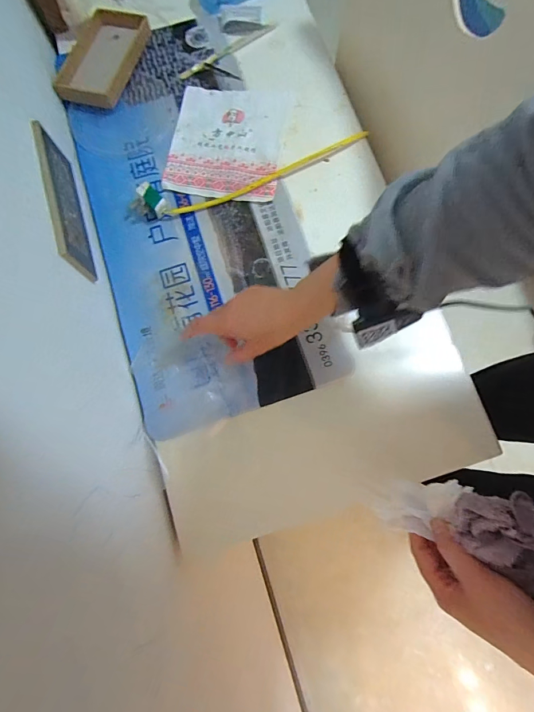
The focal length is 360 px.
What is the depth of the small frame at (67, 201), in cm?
45.3
